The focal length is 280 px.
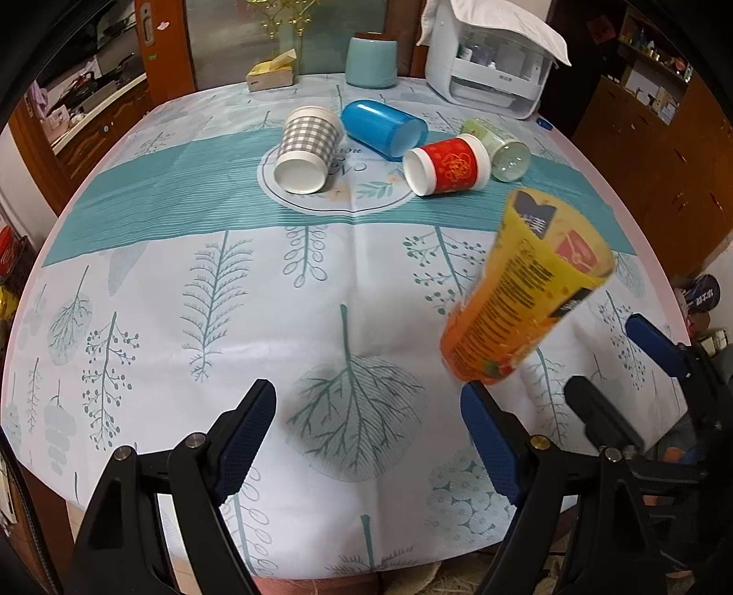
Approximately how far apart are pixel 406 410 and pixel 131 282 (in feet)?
0.91

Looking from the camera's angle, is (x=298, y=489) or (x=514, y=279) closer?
(x=514, y=279)

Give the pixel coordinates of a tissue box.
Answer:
(270, 75)

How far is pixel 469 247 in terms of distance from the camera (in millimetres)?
258

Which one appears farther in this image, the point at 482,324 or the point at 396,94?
the point at 396,94

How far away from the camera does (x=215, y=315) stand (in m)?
0.20

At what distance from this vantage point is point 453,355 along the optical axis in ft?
0.59

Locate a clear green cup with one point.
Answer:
(497, 148)

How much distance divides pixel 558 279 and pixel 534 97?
649 mm

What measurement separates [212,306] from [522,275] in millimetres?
216

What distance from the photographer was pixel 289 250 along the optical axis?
23.8cm

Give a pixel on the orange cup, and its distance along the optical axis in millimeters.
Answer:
(522, 293), 113 millimeters

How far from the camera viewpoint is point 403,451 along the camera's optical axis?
168 millimetres

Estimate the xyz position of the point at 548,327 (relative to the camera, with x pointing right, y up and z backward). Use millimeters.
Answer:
(93, -9, -122)

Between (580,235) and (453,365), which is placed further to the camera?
(453,365)

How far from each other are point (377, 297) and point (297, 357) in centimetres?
7.8

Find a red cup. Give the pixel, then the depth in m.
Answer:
(446, 167), 0.246 m

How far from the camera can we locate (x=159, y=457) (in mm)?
63

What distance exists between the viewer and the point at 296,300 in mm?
214

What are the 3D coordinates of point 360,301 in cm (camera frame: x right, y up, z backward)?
(-0.3, 0.7, -21.8)

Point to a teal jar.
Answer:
(371,62)

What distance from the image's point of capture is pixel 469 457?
16.8 cm

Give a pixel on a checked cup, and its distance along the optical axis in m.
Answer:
[306,148], 0.232 m
